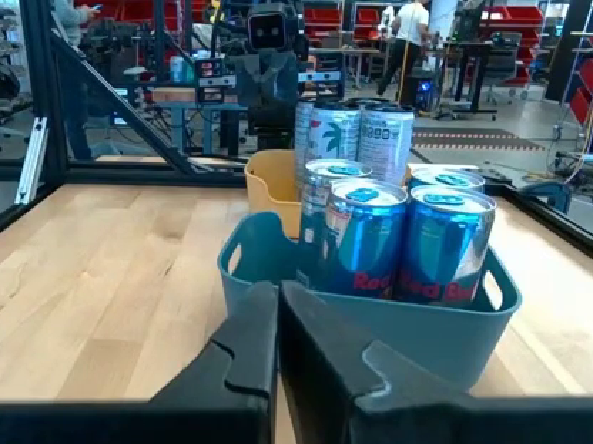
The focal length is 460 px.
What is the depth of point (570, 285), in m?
0.477
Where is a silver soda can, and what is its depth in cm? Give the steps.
Pixel: (387, 121)
Endpoints: (359, 140), (410, 146)
Size in pixels = √((410 - 359)² + (146 - 140)²) = 51 px
Physical size ≈ 5.7 cm
Distance from the camera = focal length × physical size / size in pixels = 460 × 5.7 / 51 = 51.4 cm
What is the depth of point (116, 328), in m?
0.400
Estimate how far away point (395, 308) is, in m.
0.278
